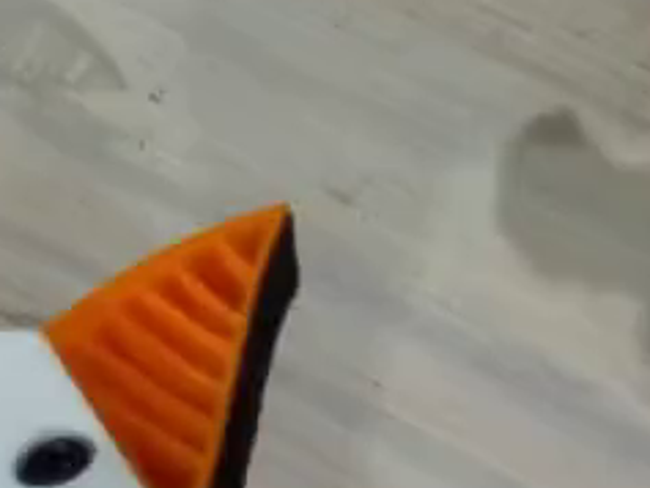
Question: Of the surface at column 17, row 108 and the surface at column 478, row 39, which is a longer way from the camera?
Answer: the surface at column 17, row 108

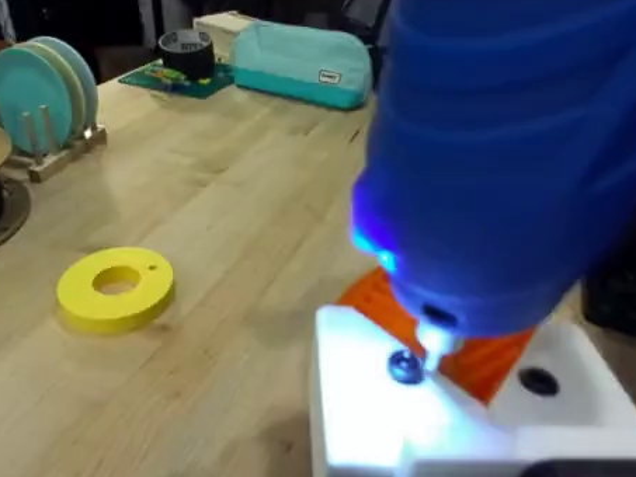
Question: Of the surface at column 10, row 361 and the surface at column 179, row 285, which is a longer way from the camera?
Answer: the surface at column 179, row 285

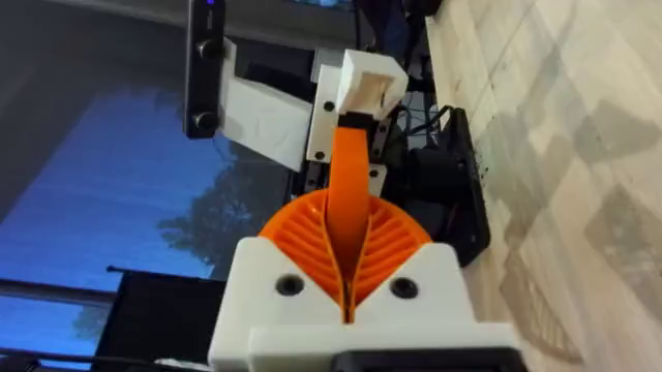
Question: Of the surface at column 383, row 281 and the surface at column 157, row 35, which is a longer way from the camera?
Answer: the surface at column 157, row 35

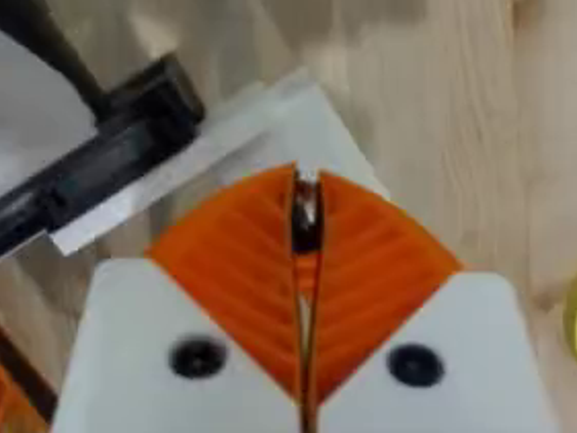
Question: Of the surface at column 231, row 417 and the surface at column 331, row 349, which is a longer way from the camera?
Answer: the surface at column 331, row 349

